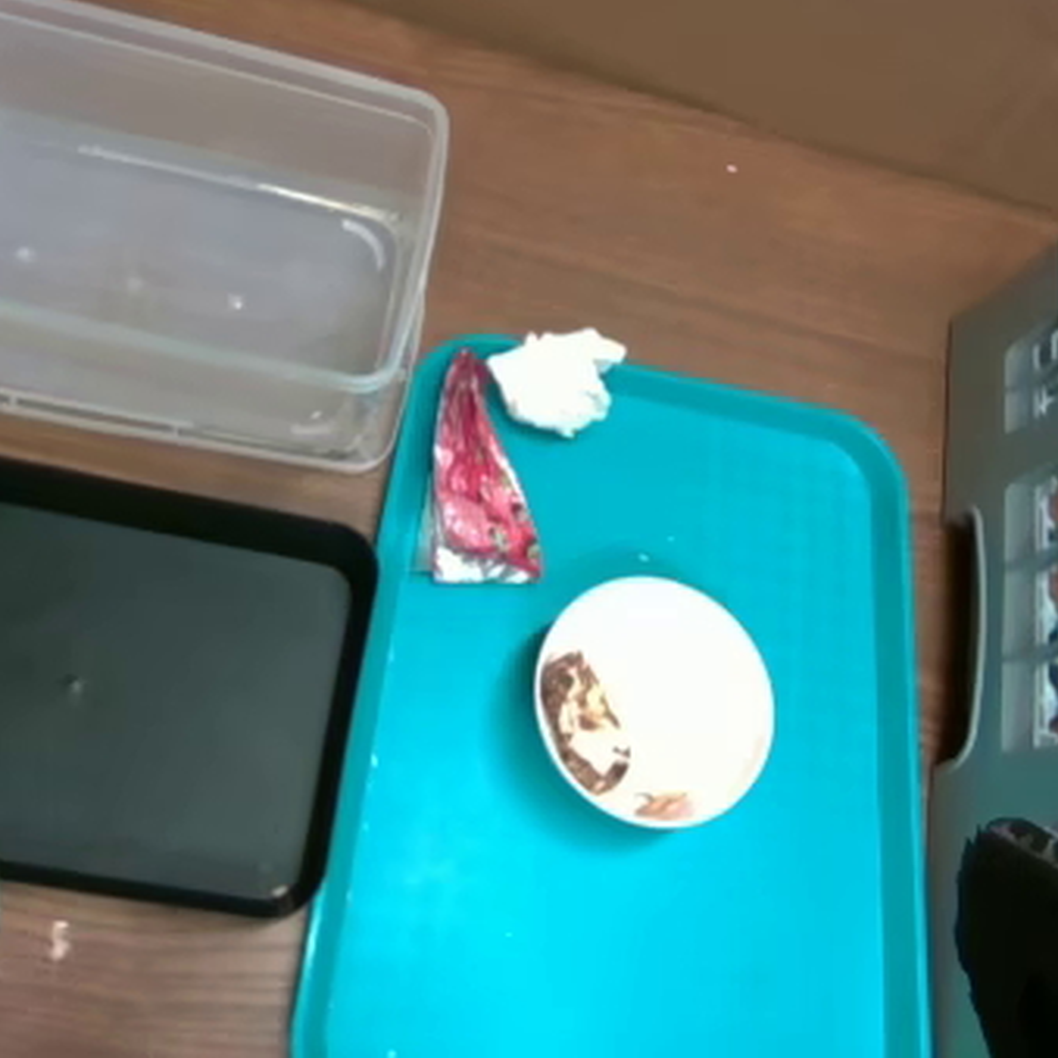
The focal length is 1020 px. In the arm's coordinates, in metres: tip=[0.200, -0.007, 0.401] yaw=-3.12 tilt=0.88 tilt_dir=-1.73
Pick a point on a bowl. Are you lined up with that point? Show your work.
Bowl: pixel (653, 697)
Where the gripper would land if it went straight down: (282, 919)
Gap right in the image ≈ 0.176 m
Gap up in the image ≈ 0.107 m
Image right, in the arm's axes = (cos(yaw), sin(yaw)) = (cos(-3.12), sin(-3.12)) = (-1.000, -0.022)
Image up, in the arm's axes = (-sin(yaw), cos(yaw)) = (0.022, -1.000)
Move = gap right × image right + gap up × image up = 0.176 × (-1.000, -0.022) + 0.107 × (0.022, -1.000) = (-0.174, -0.111) m
Target = tip + move = (0.200, -0.007) + (-0.174, -0.111) = (0.026, -0.118) m
Length of the move = √((-0.174)² + (-0.111)²) = 0.206 m
Lined up (within 0.02 m)? 0.206 ≥ 0.02, so no
